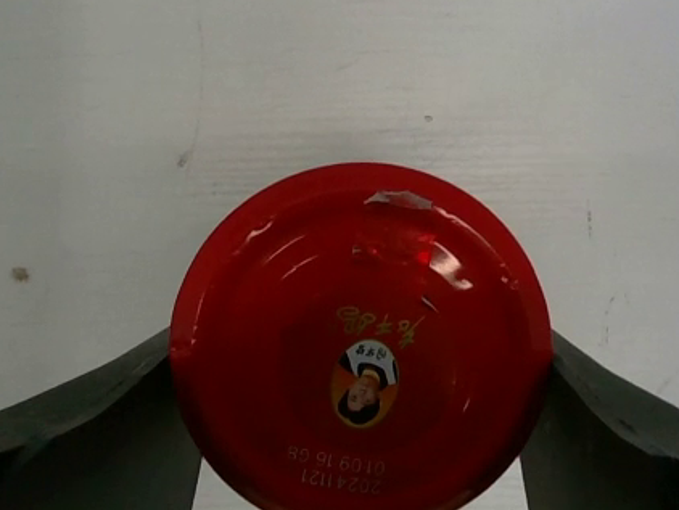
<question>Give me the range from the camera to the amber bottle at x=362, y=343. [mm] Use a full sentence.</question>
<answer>The range from the camera to the amber bottle at x=362, y=343 is 106mm.</answer>
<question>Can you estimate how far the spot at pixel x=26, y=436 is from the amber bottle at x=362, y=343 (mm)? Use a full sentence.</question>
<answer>The actual distance between the amber bottle at x=362, y=343 and the spot at pixel x=26, y=436 is close to 51mm.</answer>
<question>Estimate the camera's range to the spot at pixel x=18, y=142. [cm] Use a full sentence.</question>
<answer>The estimated depth of the spot at pixel x=18, y=142 from the camera is 23.7cm.</answer>
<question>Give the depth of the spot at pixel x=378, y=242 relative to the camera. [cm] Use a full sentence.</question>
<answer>In this image, the depth of the spot at pixel x=378, y=242 is roughly 10.5cm.</answer>
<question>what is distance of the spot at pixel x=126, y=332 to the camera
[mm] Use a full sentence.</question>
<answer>The camera sees the spot at pixel x=126, y=332 at a depth of 244mm.</answer>
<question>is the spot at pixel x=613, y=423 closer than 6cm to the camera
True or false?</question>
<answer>False.</answer>
